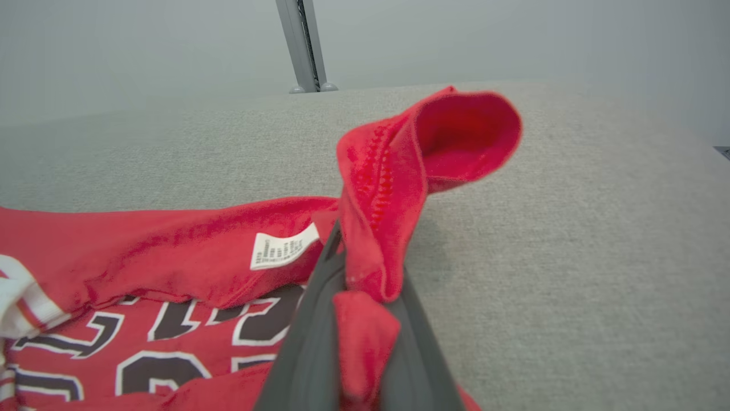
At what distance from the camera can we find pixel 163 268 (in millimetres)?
141

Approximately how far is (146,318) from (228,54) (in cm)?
57.9

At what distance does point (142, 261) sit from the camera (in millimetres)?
145

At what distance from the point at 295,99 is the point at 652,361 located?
0.336 meters

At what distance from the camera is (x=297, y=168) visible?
0.214m

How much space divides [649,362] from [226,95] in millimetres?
739

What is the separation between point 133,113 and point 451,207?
0.381 metres

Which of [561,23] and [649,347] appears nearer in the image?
[649,347]

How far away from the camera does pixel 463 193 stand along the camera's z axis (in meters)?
0.183

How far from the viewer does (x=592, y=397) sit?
0.106m

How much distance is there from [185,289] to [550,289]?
0.180m

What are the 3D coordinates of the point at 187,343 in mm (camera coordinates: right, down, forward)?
(-76, 61, 117)

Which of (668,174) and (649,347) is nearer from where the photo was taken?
(649,347)

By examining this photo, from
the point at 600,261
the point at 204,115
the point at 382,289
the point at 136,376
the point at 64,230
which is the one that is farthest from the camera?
the point at 204,115

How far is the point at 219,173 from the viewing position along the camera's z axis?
21.7 centimetres

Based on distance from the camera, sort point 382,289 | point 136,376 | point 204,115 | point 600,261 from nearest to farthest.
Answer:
point 382,289 → point 136,376 → point 600,261 → point 204,115

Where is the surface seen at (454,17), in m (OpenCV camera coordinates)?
(0.162, -0.330, 0.492)

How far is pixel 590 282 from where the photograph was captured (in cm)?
13.7

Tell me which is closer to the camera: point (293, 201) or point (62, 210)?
point (293, 201)

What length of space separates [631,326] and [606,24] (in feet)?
1.964

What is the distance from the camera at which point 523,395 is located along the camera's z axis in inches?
4.32

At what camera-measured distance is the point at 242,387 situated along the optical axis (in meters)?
0.104

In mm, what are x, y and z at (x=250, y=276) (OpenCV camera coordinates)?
(-54, 35, 131)
